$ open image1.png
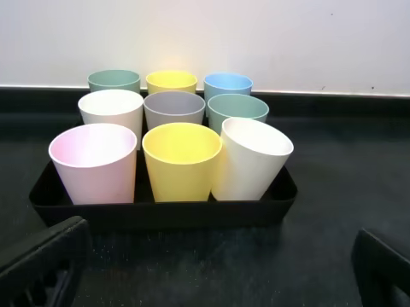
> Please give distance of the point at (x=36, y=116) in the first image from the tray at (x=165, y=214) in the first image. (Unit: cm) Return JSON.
{"result_cm": 35.1}
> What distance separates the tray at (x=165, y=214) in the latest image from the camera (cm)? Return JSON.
{"result_cm": 26.5}
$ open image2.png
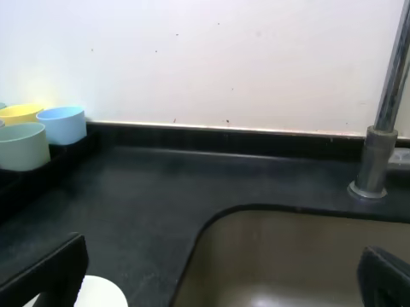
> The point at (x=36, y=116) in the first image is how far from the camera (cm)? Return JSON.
{"result_cm": 47.6}
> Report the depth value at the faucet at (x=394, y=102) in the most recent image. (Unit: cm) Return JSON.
{"result_cm": 31.9}
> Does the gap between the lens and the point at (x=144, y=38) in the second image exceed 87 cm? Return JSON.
{"result": false}
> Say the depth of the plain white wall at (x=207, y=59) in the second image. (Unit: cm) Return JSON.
{"result_cm": 45.2}
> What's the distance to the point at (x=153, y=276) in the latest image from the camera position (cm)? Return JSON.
{"result_cm": 27.9}
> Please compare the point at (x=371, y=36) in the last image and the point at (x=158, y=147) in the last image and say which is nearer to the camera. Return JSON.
{"result": "point at (x=371, y=36) in the last image"}
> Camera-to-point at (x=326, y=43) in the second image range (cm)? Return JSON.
{"result_cm": 39.9}
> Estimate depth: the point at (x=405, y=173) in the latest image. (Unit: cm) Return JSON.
{"result_cm": 34.8}
